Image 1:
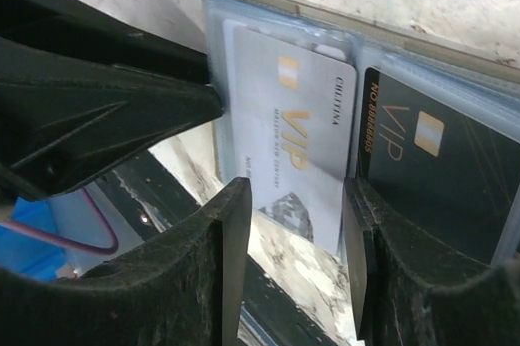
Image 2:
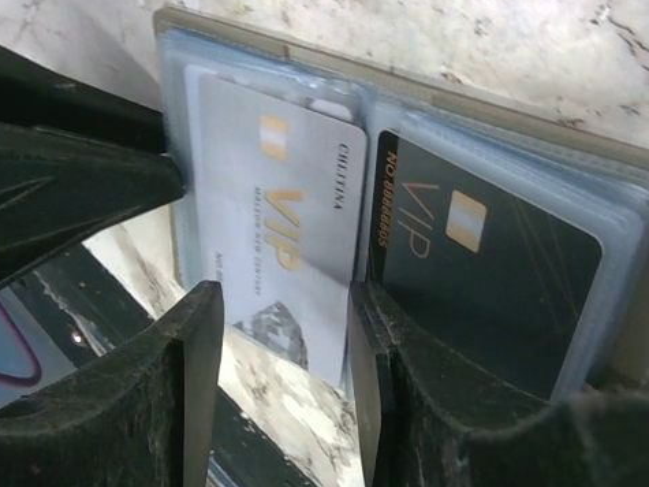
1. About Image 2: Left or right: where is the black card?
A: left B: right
B
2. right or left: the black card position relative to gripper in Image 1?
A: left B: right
B
